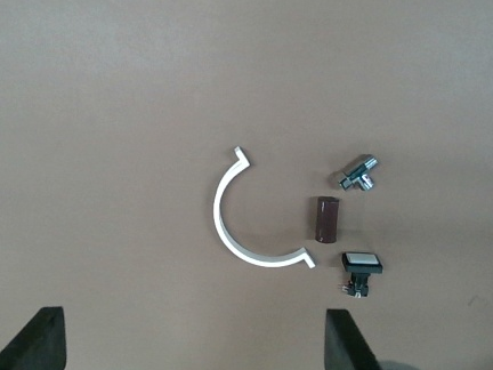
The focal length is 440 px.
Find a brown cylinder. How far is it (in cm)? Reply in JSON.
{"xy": [326, 216], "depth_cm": 61.0}
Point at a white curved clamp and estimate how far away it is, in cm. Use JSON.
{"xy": [301, 254], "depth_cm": 62.9}
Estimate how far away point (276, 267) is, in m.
0.653
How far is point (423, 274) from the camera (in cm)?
64.2
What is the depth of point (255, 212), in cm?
64.0
